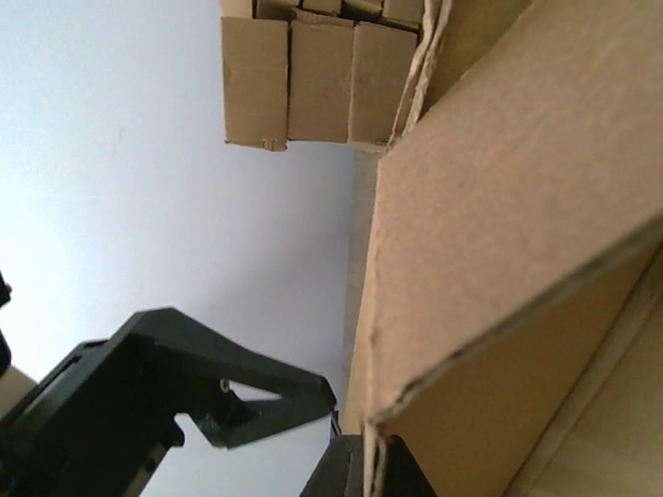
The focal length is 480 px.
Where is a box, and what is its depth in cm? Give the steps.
Pixel: (254, 45)
Opposite edges: (224, 83), (287, 83)
Apparent size = 287 − 224 = 63 px
True size ≈ 4.9 cm
Depth = focal length × true size ÷ apparent size = 480 × 4.9 ÷ 63 = 37.3 cm
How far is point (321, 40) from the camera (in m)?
0.378
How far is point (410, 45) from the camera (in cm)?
39.1
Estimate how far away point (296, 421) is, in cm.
17.5
